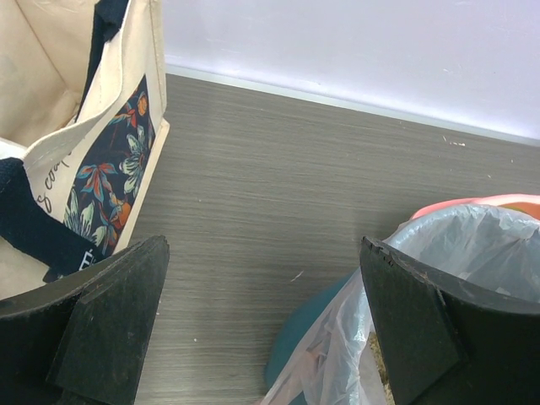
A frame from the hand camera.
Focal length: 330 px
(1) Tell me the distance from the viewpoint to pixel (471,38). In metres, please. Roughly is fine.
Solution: 0.54 metres
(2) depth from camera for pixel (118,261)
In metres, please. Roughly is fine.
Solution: 0.11 metres
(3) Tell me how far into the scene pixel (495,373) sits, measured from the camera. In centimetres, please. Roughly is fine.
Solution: 6 centimetres
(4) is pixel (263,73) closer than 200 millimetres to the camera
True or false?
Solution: False
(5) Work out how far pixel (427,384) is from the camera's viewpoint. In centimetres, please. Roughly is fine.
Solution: 9 centimetres
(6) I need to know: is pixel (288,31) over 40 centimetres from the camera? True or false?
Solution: True
